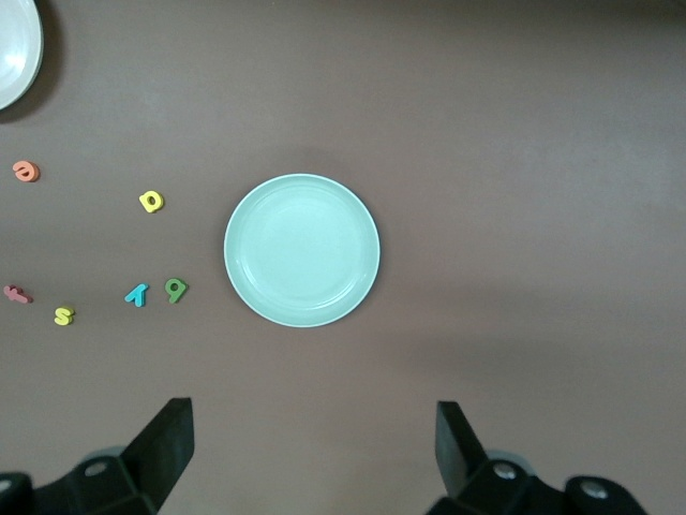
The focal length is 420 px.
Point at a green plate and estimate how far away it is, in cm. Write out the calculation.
Position in the image: (301, 241)
Endpoints: (224, 250), (379, 250)
Size in the image = 379 − 224 = 155 px
Real size ≈ 19.9 cm
Distance = focal length × real size / size in the image = 420 × 19.9 / 155 = 53.9 cm
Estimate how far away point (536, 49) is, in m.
0.512
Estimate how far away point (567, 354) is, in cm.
58.5
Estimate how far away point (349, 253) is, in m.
0.550
